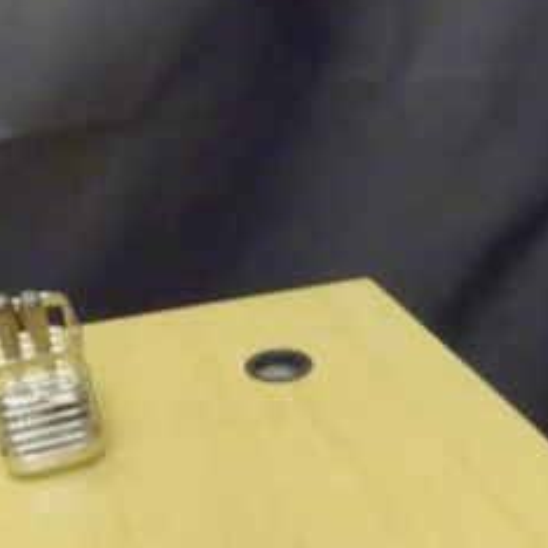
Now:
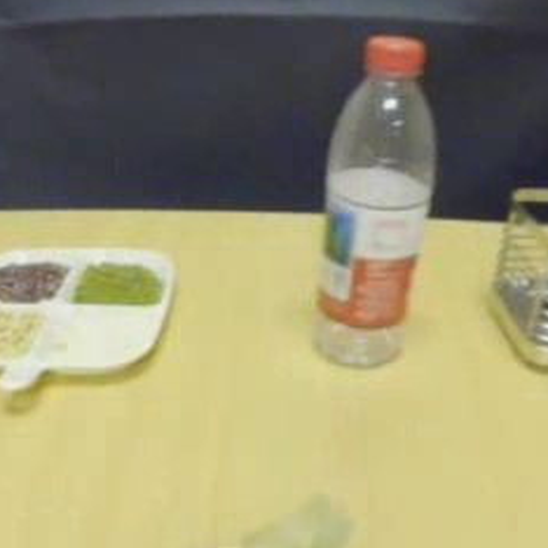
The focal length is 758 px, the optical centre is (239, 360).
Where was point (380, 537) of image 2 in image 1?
out of view
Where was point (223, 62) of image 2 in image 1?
out of view
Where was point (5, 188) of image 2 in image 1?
out of view
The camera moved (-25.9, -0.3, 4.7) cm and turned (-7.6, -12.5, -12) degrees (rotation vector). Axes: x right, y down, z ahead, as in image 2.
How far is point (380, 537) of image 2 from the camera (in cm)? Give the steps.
Same point in image 1: out of view, so can't triangulate
Depth: about 37.4 cm
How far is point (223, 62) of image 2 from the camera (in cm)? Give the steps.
Same point in image 1: out of view, so can't triangulate
Depth: about 73.2 cm
